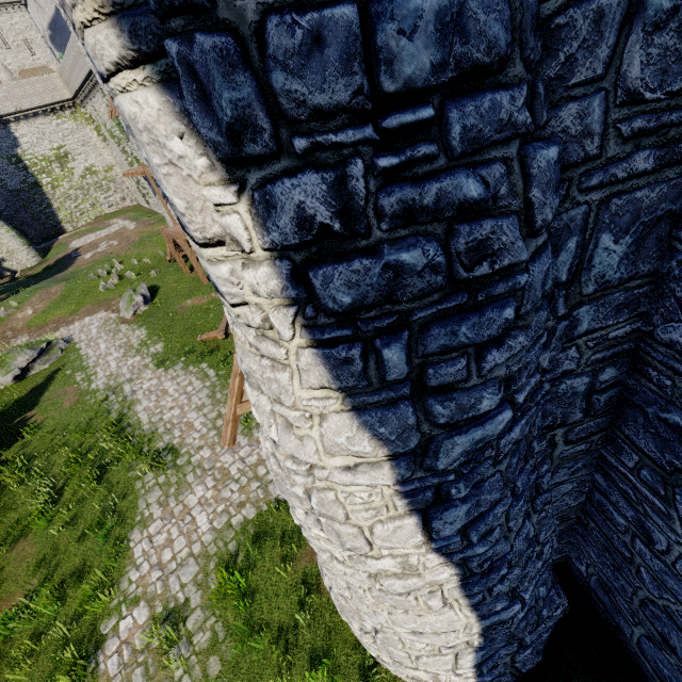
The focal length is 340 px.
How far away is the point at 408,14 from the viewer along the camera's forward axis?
132 cm

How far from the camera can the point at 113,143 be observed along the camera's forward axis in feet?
138

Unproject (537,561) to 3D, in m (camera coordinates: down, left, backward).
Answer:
(2.87, -2.57, -4.45)

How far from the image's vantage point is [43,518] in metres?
9.92

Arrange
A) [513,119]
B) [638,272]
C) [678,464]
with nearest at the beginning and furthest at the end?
1. [513,119]
2. [638,272]
3. [678,464]

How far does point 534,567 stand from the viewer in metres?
4.37

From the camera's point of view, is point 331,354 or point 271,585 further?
point 271,585

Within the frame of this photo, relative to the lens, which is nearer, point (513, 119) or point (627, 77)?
point (513, 119)

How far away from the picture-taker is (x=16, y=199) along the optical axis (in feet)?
137

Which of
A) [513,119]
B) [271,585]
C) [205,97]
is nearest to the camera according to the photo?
[205,97]

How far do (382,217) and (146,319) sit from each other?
67.8ft

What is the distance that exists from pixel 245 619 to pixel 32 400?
49.8 feet

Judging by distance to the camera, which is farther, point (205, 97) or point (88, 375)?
point (88, 375)

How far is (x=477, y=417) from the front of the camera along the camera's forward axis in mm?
2594

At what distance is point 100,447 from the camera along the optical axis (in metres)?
11.8

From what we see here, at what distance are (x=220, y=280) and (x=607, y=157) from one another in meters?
2.48

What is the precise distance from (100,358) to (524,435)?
19447 mm

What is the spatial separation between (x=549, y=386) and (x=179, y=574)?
28.3 ft

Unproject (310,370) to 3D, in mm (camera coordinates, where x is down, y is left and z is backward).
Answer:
(190, 197, -2213)

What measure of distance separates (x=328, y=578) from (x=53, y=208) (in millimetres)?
57373

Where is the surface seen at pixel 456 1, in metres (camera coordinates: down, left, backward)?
(-1.37, -0.47, -1.37)

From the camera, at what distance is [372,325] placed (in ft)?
6.55

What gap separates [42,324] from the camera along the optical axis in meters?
23.0
